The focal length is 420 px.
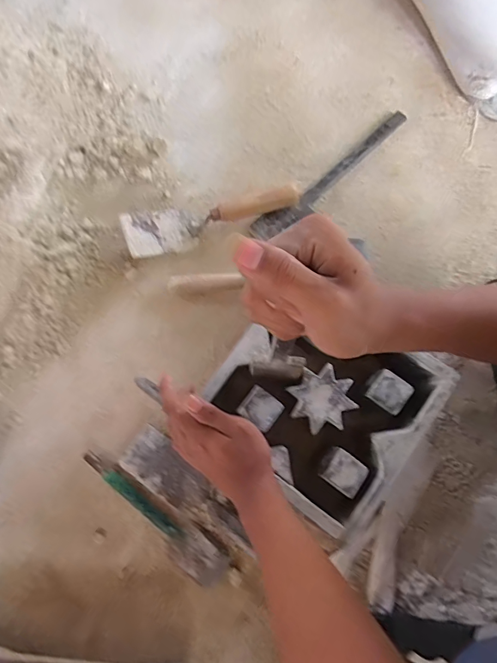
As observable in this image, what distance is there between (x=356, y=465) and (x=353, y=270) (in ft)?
0.985

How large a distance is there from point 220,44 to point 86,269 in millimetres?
460

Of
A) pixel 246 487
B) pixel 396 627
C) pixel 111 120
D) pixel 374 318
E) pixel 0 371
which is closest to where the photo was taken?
pixel 374 318

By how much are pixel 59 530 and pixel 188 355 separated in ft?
0.988

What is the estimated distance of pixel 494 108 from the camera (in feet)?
2.282

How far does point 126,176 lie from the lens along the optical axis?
68.0 cm

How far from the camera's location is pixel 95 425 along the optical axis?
0.608m

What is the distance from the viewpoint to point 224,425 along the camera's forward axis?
16.70 inches

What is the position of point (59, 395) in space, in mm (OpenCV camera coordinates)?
(-278, 94, 612)

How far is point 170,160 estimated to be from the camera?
682 millimetres

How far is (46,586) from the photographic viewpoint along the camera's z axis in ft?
1.859

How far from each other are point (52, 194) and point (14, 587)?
57.3cm

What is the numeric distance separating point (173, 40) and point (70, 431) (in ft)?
2.243

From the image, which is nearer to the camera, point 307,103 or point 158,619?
point 158,619

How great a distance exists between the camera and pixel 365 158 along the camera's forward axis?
669 mm

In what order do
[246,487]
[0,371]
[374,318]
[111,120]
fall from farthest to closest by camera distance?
[111,120] > [0,371] > [246,487] > [374,318]

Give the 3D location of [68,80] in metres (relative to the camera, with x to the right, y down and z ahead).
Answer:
(-0.303, -0.422, 0.703)

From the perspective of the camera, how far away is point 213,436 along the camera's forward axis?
423 mm

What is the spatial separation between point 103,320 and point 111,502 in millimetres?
264

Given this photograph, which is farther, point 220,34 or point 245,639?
point 220,34

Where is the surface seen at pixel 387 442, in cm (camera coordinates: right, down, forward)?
(15.5, 12.4, 46.5)

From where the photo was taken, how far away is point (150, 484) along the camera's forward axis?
58.2cm

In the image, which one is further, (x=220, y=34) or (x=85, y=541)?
(x=220, y=34)
